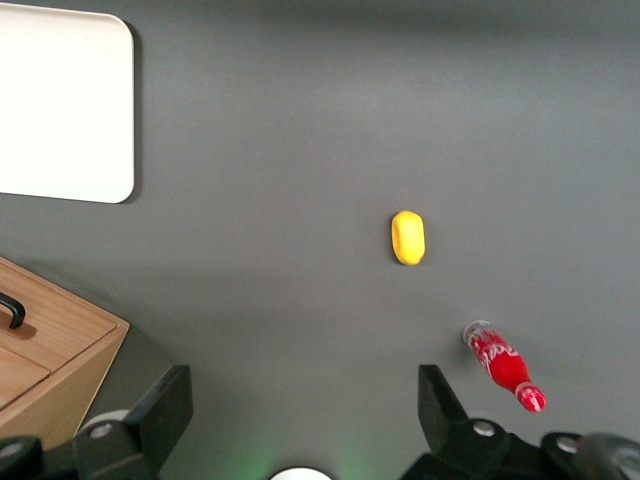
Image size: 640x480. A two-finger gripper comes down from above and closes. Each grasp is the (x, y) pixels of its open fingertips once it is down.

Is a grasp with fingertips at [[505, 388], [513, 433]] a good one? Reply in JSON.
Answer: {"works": false, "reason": "slips"}

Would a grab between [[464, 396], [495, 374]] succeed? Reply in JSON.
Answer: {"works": false, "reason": "misses"}

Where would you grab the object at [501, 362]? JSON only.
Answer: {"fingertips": [[504, 396], [535, 373]]}

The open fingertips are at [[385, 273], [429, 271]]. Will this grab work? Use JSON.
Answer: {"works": false, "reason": "misses"}

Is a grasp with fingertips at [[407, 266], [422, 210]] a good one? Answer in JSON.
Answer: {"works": true}

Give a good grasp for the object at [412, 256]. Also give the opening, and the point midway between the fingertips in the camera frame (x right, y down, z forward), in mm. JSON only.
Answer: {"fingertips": [[384, 237], [427, 235]], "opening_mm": 65, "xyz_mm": [124, -6, 589]}

